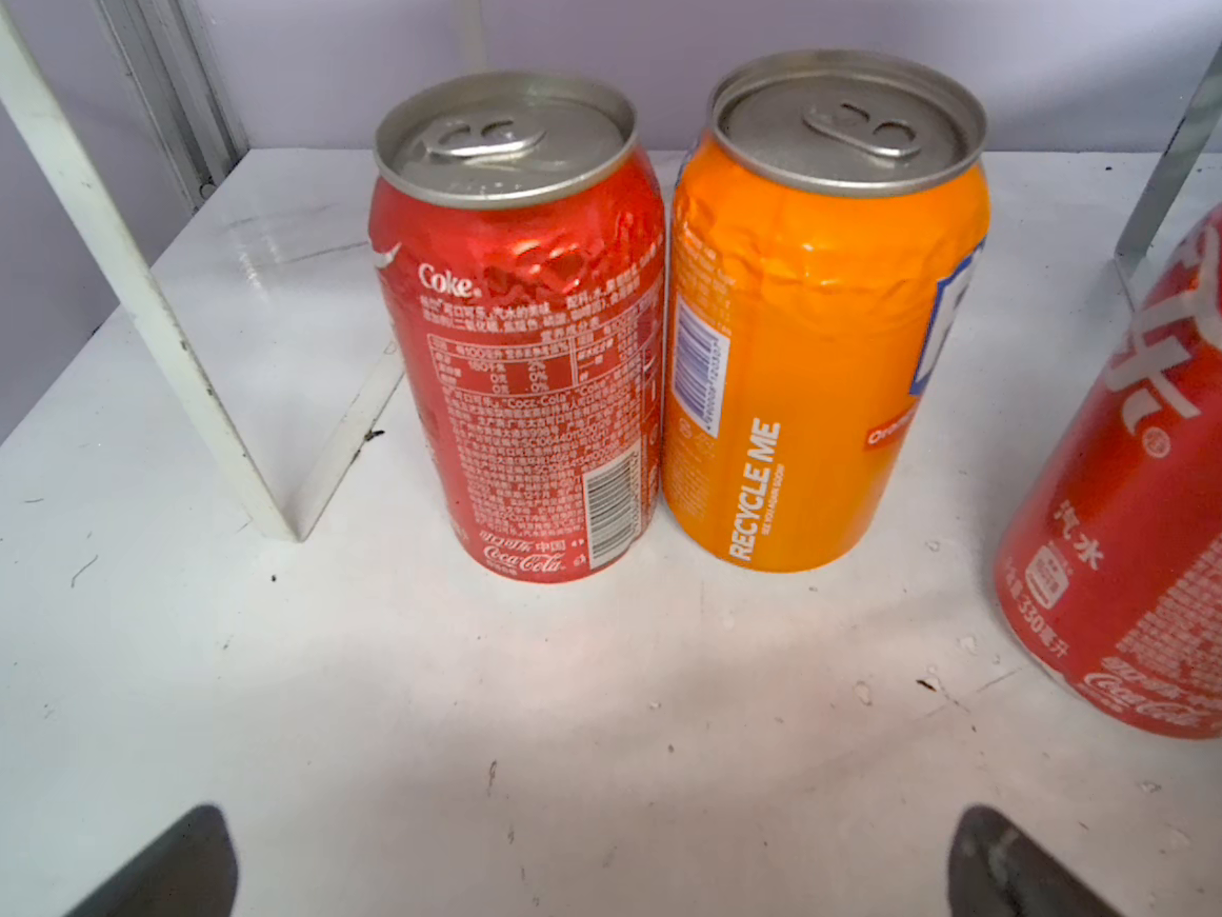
* **length of the red soda can near (515,203):** 11.7 centimeters
* **the orange soda can near (830,199)_width:** 5.9 centimeters
* **required jaw opening for the red soda can near (515,203):** 5.8 centimeters
* **depth reading for the red soda can near (515,203):** 12.9 centimeters
